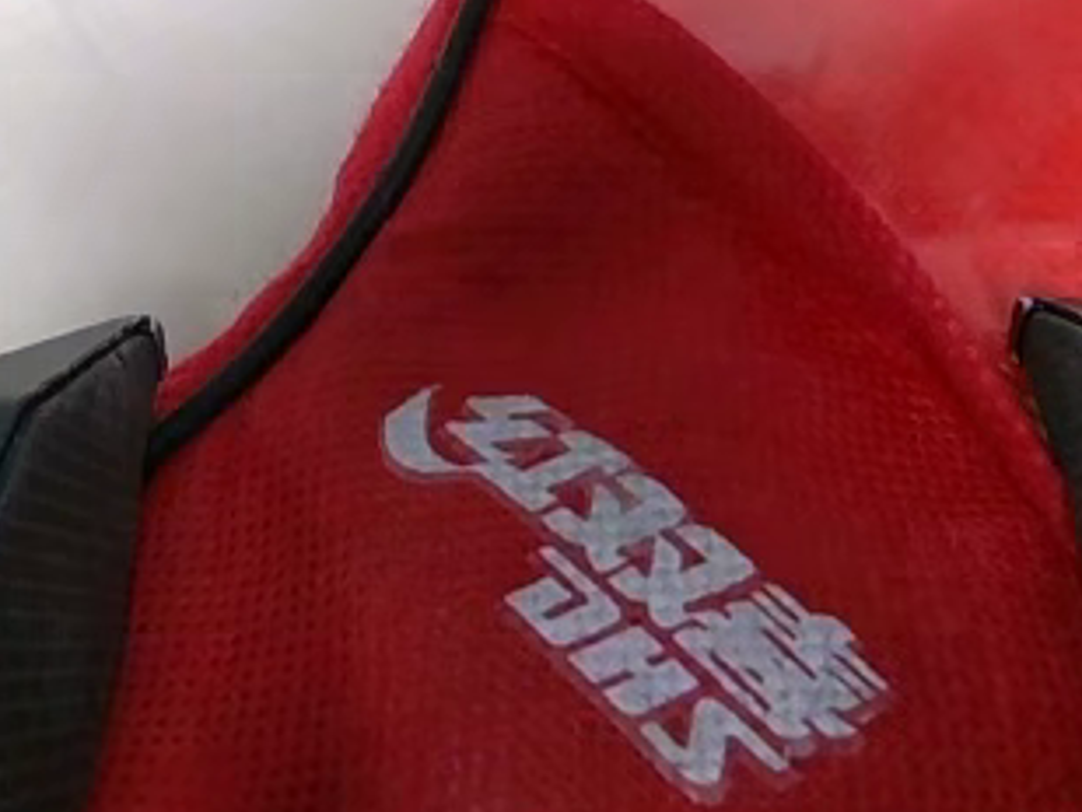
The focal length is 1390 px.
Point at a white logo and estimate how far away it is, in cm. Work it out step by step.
Location: (726, 670)
Endpoints: (472, 399), (806, 753)
Size in the image = √((806 − 472)² + (753 − 399)²) = 487 px
True size ≈ 3.3 cm
Depth = focal length × true size / size in the image = 1390 × 3.3 / 487 = 9.4 cm
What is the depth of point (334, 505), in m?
0.098
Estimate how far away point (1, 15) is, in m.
0.143
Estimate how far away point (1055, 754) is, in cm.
8.4
